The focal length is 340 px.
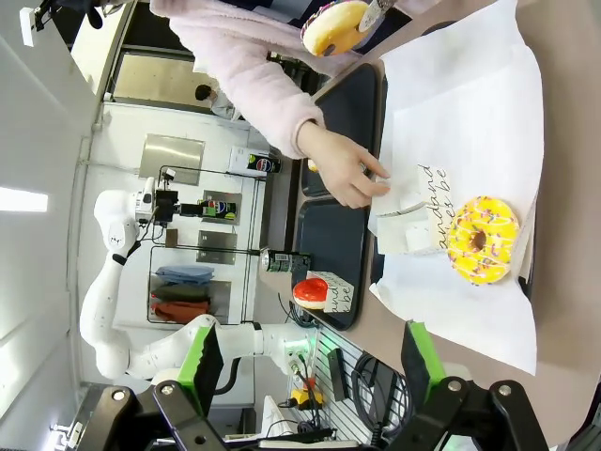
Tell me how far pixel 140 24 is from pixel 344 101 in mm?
3231

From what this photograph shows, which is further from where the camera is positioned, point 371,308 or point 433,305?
point 371,308

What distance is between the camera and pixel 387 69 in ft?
1.650

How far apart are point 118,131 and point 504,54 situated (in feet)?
10.818

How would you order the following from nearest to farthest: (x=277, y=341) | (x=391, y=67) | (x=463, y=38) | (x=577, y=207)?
(x=577, y=207)
(x=463, y=38)
(x=391, y=67)
(x=277, y=341)

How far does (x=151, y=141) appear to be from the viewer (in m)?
2.972

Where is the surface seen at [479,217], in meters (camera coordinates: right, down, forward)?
(0.190, -0.019, 0.320)

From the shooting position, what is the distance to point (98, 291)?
86.2 centimetres

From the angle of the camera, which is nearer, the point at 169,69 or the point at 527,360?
the point at 527,360

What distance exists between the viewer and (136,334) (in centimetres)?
303.7

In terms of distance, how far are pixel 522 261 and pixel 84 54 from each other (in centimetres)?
365.7

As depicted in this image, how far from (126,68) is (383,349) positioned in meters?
3.486

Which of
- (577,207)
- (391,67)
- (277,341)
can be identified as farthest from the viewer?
(277,341)

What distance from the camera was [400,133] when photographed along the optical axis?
19.45 inches

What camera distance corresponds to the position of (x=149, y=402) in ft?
0.304

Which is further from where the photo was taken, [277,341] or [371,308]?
[277,341]

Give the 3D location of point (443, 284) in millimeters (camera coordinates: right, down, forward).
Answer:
(186, 60, 400)

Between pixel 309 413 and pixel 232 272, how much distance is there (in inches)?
92.38

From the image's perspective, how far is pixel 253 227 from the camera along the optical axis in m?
3.283

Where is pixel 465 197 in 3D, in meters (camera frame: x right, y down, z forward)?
(0.204, -0.046, 0.376)

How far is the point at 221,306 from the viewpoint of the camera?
323.8cm

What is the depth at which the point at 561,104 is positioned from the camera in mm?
262

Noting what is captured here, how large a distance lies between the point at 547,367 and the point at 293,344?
2.902 ft
